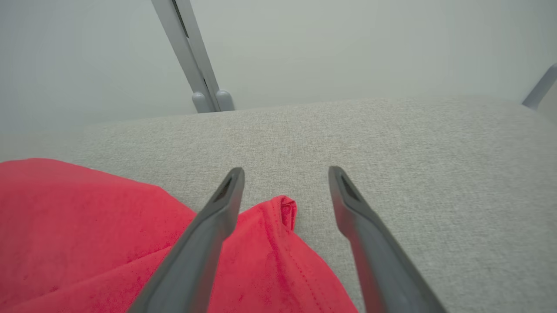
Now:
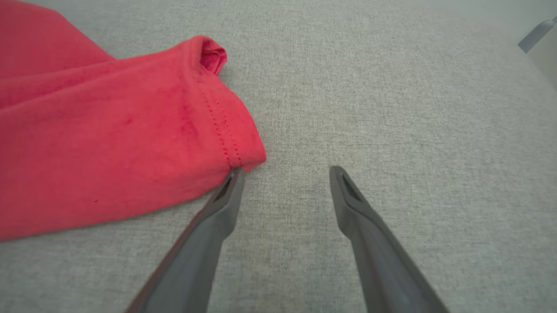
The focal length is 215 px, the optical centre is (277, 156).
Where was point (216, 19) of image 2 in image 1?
[272, 158]
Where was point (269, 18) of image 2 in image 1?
[315, 148]
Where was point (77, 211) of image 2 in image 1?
out of view
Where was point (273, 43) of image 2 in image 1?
[325, 175]
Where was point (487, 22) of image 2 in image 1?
[509, 104]
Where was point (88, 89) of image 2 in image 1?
hidden
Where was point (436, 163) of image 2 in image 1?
[508, 289]
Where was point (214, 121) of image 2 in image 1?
[308, 292]
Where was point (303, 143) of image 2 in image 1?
hidden
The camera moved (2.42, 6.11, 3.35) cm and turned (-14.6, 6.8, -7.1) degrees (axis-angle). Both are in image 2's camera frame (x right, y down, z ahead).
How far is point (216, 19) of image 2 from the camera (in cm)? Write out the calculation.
In image 1: (272, 158)
Lens distortion: small
Without the rotation = (272, 158) rotated by (14.6, -6.8, 7.1) degrees = (249, 100)
Shift in y = 100 - 19 = 81 px
Pixels from centre = 100 - 156 = -56 px
Depth = (focal length * move down - pixels from centre * move ahead) / shift = (215 * 6.11 - (-56) * 3.35) / 81 = (1313.65 - (-187.6)) / 81 = 1501.25 / 81 = 18.5 cm
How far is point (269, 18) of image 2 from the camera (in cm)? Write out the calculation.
In image 1: (315, 148)
Lens distortion: small
Without the rotation = (315, 148) rotated by (14.6, -6.8, 7.1) degrees = (294, 95)
Shift in y = 95 - 18 = 77 px
Pixels from centre = 95 - 156 = -61 px
Depth = (focal length * move down - pixels from centre * move ahead) / shift = (215 * 6.11 - (-61) * 3.35) / 77 = (1313.65 - (-204.35)) / 77 = 1518 / 77 = 19.7 cm
